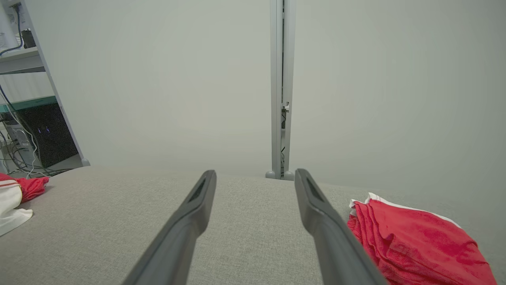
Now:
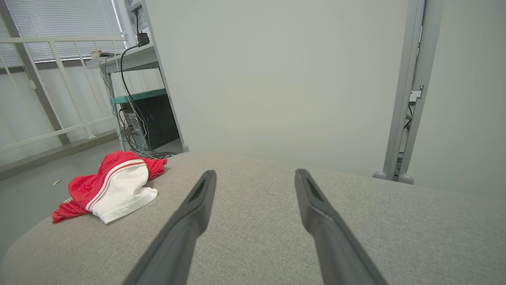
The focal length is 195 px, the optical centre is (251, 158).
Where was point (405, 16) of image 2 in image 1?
[270, 47]
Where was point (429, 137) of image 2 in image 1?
[298, 141]
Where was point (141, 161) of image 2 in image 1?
[13, 182]
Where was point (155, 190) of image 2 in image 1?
[29, 211]
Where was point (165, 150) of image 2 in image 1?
[63, 166]
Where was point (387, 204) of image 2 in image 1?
[244, 196]
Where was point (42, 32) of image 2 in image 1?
out of view
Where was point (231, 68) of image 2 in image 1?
[130, 79]
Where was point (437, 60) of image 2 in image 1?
[295, 83]
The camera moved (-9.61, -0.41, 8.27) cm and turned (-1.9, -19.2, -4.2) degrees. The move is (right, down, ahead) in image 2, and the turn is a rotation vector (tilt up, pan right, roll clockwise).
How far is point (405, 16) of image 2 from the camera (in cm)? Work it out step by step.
Match in image 1: (270, 47)
Lens distortion: too large to triangulate
Depth ≈ 43.9 cm
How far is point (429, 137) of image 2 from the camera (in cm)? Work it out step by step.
Match in image 1: (298, 141)
Lens distortion: too large to triangulate
Depth ≈ 51.4 cm
